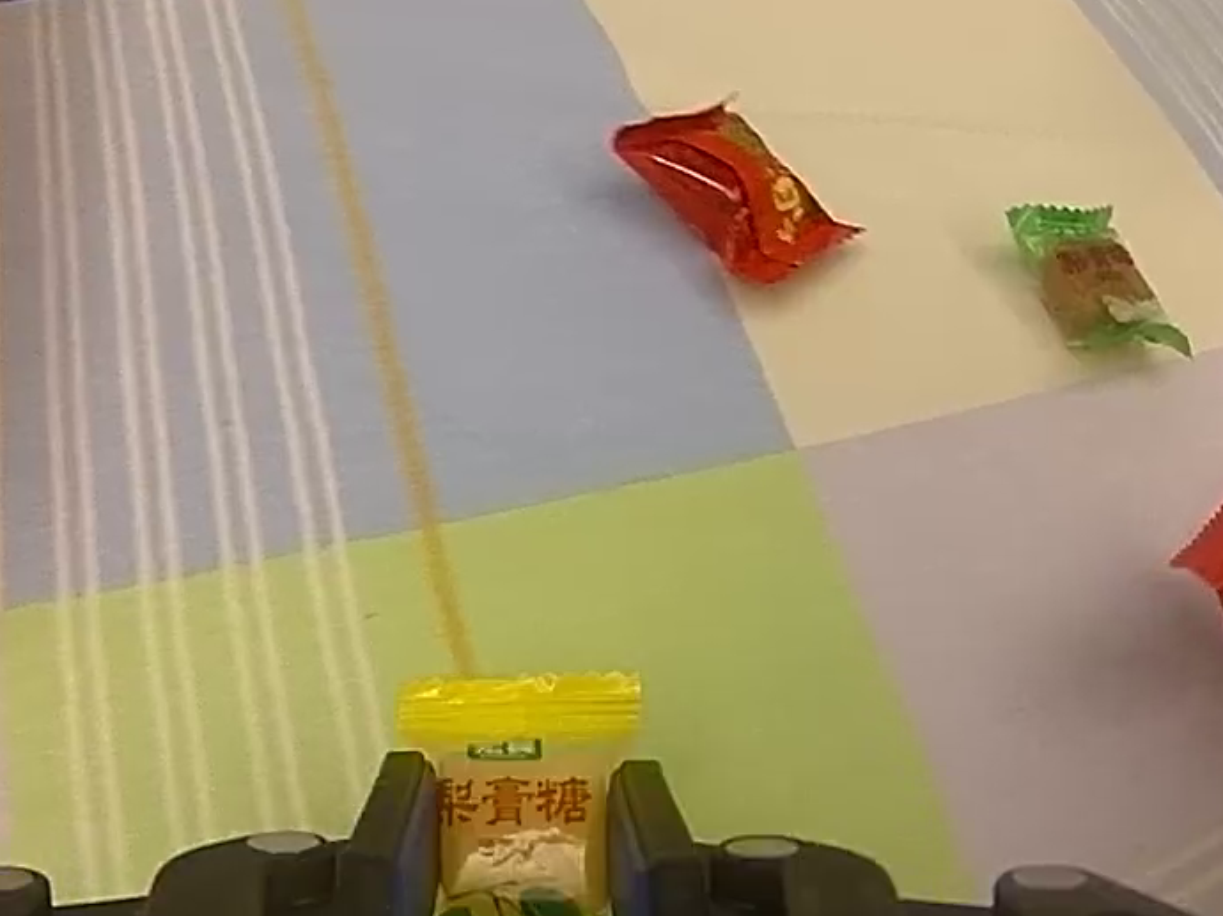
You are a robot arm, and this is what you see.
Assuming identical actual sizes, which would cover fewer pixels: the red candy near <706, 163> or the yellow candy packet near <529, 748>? The red candy.
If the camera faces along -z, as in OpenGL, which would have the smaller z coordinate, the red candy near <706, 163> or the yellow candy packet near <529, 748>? The red candy.
